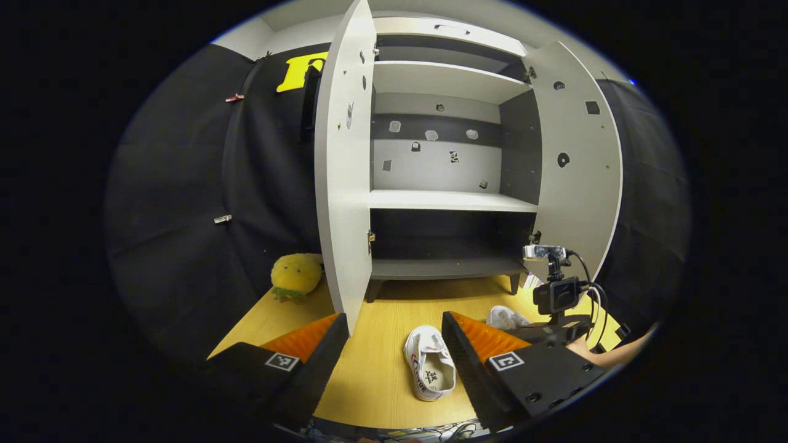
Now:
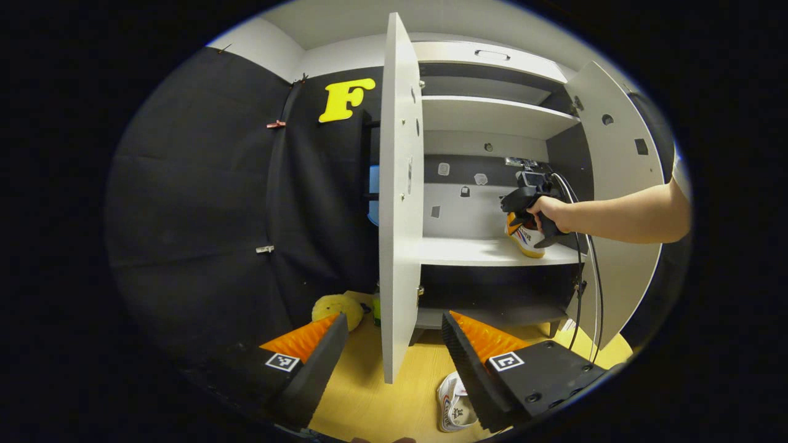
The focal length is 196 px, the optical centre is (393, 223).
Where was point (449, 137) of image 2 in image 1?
[402, 98]
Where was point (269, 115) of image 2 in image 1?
[228, 90]
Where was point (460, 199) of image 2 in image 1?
[411, 153]
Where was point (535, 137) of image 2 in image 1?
[488, 101]
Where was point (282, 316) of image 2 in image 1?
[245, 284]
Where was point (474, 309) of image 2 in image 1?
[430, 260]
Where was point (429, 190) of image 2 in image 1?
[380, 145]
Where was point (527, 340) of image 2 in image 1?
[488, 293]
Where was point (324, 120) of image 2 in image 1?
[281, 90]
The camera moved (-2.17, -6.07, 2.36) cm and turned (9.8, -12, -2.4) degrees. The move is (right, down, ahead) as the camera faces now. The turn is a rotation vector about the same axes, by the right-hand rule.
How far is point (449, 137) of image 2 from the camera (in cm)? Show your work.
Same point in image 1: (402, 98)
Lens distortion: too large to triangulate
Depth by eye ≈ 63.4 cm
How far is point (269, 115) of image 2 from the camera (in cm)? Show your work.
Same point in image 1: (228, 90)
Lens distortion: too large to triangulate
Depth by eye ≈ 73.8 cm
